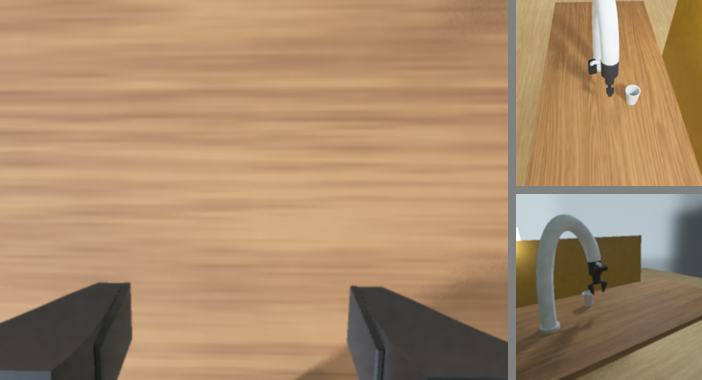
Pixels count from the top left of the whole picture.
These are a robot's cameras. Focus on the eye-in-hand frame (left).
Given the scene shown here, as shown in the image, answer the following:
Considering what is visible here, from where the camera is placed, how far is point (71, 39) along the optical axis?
24.2 cm

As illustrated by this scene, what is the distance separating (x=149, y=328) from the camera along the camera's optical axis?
27.3 cm

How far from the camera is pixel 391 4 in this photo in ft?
0.77

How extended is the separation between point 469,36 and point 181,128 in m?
0.12

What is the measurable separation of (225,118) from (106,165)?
0.05 m

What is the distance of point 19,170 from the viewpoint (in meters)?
0.26

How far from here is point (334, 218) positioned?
0.26 meters

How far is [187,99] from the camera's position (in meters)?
0.25

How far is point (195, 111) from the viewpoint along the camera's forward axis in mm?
247

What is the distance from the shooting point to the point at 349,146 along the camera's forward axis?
248 mm

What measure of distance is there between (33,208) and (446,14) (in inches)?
7.17

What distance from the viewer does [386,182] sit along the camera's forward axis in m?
0.25

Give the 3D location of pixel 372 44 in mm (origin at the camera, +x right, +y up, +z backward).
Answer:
(45, 55, -237)

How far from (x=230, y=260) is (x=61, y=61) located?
106mm

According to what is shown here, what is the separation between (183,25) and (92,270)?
0.11 meters

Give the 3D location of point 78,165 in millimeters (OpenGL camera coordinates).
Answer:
(-72, 10, -255)

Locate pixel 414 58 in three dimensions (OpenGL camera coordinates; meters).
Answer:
(0.061, 0.050, -0.238)
